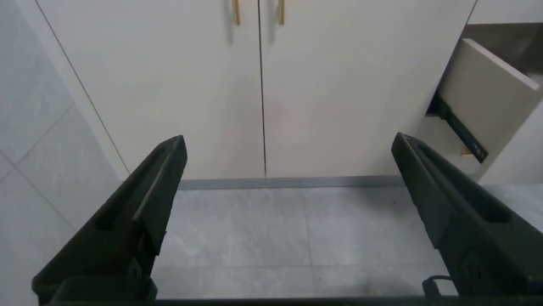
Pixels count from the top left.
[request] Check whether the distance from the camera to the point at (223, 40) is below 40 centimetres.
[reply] No
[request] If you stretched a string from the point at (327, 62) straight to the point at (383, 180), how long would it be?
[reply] 52.9 centimetres
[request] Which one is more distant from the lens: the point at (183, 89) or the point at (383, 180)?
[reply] The point at (383, 180)
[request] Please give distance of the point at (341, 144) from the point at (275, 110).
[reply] 22.1 centimetres
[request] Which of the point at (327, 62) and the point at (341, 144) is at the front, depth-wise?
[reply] The point at (327, 62)
